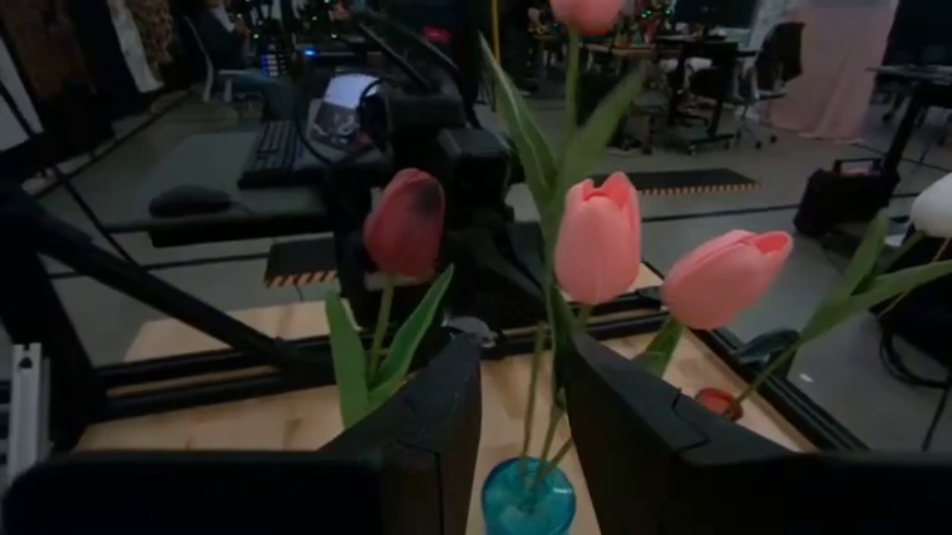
Operator: Sliding the camera sideways to centre the white tulip at (924, 216), which way should it move, right or left?
Robot: Right
Operator: To get the pink tulip at (600, 231) sharp after focusing on the teal vase, would the focus have to move closer in?
Robot: Yes
Operator: Suppose a depth-based mist overlay is applied to the picture. Which of the pink tulip at (600, 231) or the teal vase would be hidden less by the mist?
Robot: The pink tulip
Operator: Suppose something hits the teal vase on the side opposite the white tulip at (924, 216). Does the teal vase move right or left in the image?
Robot: Right
